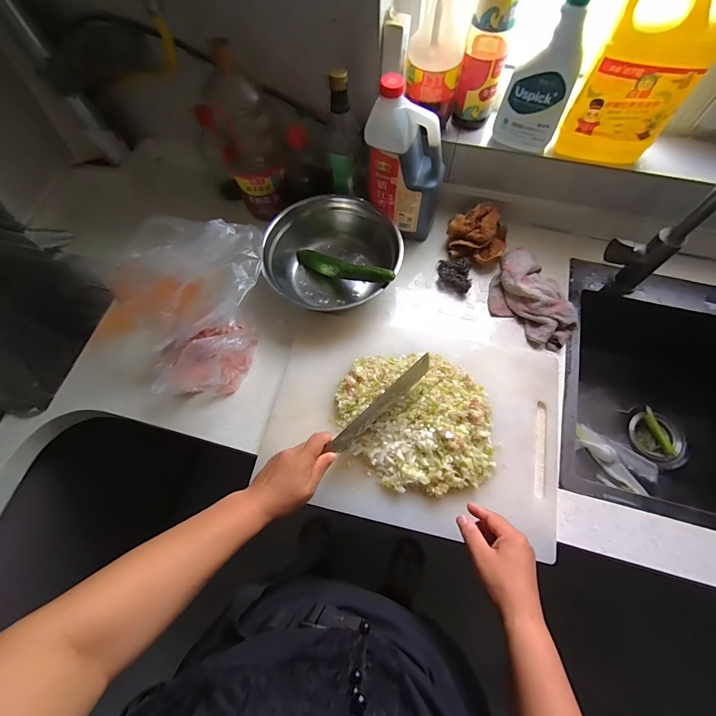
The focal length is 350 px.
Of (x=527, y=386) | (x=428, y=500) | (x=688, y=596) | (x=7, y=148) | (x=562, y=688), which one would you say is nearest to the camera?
(x=562, y=688)

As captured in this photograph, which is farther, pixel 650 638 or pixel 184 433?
pixel 650 638

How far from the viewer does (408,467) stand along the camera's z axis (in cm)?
54.7

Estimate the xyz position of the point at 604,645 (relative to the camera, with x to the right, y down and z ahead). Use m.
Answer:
(0.963, 1.122, 1.379)

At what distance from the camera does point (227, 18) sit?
0.596m

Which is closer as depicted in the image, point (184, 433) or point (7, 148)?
point (184, 433)

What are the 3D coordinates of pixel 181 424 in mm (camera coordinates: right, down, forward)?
(-318, 120, 634)

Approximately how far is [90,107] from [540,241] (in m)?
1.035

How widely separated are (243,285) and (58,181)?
65.8 cm

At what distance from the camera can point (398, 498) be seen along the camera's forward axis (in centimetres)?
54.5

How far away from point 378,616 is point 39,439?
69.1 centimetres

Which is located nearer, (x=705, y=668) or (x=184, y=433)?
(x=184, y=433)

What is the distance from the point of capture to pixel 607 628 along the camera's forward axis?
54.49 inches

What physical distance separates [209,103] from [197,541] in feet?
2.295

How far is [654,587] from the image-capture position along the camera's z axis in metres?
1.341

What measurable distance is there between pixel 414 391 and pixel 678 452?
2.334 feet

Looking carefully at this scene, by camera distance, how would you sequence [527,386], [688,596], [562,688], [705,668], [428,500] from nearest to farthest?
[562,688], [428,500], [527,386], [705,668], [688,596]

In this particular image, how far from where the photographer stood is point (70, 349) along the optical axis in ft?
2.281

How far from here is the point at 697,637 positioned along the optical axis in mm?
1200

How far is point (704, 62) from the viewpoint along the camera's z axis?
0.489 meters

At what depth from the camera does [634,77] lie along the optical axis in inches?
20.46

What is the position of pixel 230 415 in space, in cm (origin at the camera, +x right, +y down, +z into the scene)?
(-22.5, 10.2, 62.2)

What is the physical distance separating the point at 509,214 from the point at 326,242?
0.420 metres
